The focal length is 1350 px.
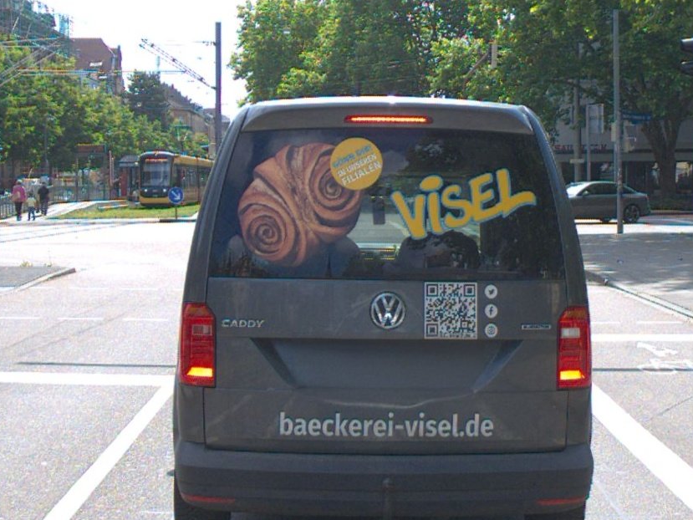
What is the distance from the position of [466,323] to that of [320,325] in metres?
0.54

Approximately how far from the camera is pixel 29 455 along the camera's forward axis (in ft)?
24.9

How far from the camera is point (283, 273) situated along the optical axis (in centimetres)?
516

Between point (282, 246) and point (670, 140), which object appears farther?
point (670, 140)

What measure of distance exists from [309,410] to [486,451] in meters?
0.66

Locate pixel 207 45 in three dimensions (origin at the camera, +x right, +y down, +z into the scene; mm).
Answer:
(-5946, -8755, 57699)

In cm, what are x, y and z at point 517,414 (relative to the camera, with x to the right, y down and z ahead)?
(63, 54, 501)

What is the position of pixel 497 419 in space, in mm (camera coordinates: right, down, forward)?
(559, 558, 5003)

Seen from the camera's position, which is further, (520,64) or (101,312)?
(520,64)

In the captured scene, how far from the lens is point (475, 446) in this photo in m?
4.99

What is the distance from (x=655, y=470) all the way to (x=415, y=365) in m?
2.75

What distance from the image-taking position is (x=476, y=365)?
5.01 meters

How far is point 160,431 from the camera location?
27.5 feet

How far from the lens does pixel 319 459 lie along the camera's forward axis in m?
4.96

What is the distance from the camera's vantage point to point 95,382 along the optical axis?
10.2m

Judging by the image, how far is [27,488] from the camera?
269 inches

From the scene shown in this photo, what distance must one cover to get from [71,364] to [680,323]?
6680mm

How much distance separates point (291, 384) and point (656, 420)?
4544 mm

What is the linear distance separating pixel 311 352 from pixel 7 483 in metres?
2.51

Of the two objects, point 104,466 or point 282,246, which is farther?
point 104,466

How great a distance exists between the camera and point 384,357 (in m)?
5.05

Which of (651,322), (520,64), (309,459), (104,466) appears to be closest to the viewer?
(309,459)

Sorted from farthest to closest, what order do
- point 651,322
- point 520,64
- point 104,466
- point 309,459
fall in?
point 520,64 > point 651,322 > point 104,466 > point 309,459
